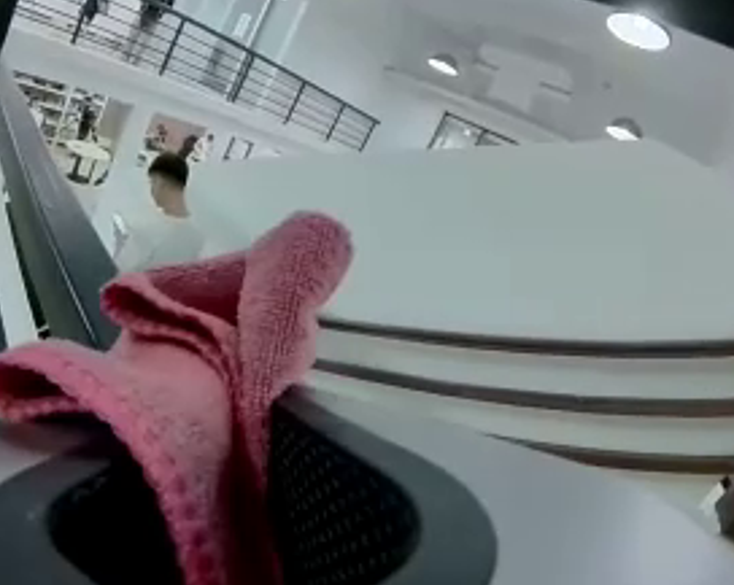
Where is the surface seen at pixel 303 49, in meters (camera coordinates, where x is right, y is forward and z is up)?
(-0.813, 5.361, 3.640)

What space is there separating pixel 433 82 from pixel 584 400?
264.77 inches

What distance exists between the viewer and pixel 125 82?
3.45m

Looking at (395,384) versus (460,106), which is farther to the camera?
(460,106)

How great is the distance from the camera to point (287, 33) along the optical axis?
5040mm

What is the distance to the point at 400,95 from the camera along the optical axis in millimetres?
7241

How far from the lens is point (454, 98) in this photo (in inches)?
263.69

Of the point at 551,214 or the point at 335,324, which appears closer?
the point at 551,214

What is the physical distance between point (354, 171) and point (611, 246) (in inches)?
38.29

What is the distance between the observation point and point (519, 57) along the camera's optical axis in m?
5.05

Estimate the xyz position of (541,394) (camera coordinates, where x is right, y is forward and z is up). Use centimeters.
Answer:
(53.8, 129.9, -32.3)

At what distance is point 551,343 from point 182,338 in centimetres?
133.5

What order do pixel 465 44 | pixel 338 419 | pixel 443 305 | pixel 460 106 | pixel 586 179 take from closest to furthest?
pixel 338 419
pixel 586 179
pixel 443 305
pixel 465 44
pixel 460 106

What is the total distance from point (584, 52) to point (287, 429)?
248.99 inches

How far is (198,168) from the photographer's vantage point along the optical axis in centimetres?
215.2

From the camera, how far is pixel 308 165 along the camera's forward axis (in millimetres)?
1763

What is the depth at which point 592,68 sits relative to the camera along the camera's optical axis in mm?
4909

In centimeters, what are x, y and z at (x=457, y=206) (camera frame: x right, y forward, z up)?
(32.4, 144.0, 29.3)

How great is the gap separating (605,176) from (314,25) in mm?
5563

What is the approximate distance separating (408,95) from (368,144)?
122.0 cm

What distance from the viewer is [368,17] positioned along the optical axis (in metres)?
5.71

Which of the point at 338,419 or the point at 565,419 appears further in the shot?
the point at 565,419

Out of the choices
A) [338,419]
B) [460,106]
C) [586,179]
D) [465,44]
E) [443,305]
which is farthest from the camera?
[460,106]
